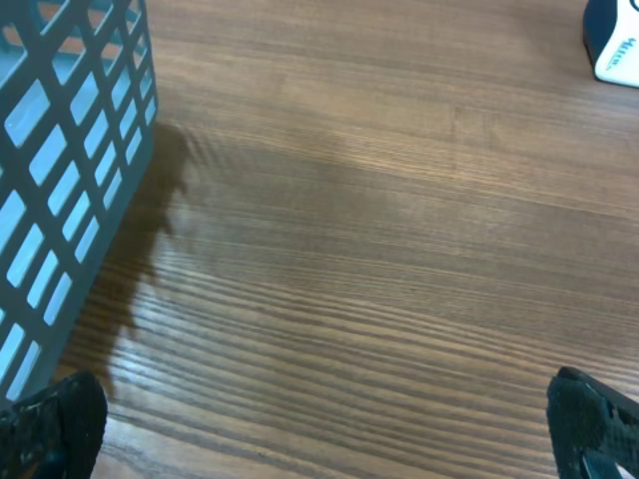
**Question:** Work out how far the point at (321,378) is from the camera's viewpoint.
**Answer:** 0.259m

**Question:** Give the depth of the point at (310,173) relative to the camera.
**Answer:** 0.346m

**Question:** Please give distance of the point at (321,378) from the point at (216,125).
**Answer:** 0.226m

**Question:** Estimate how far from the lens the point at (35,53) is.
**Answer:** 0.161m

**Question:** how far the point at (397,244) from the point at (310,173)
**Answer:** 0.090m

